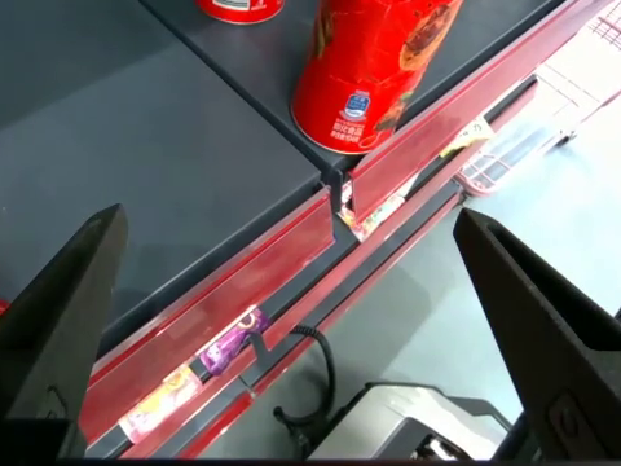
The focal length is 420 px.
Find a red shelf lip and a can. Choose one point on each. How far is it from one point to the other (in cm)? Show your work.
Red shelf lip: at (131, 369), depth ≈ 19.9 cm
Can: at (379, 36), depth ≈ 18.4 cm
Gap in the image plane ≈ 18.7 cm
Depth gap = 19.9 - 18.4 = 1.5 cm
Total distance = √(gap in the image plane² + depth gap²) = √(18.7² + 1.5²) = 18.8 cm
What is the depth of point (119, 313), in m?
0.20
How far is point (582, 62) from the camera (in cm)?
117.7
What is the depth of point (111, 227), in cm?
11.1
